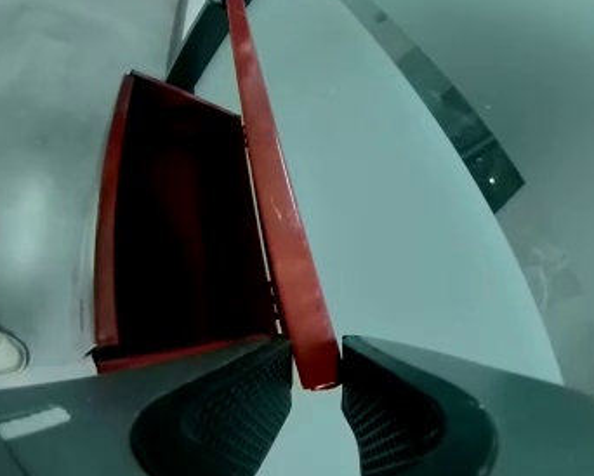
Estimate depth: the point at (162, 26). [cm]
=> 114.5
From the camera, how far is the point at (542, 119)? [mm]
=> 175
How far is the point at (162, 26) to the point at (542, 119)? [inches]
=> 70.3
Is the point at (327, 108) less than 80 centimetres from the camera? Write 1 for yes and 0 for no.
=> 1
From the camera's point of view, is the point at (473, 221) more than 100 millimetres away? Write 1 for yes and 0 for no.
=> 1
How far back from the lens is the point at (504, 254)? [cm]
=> 20.5
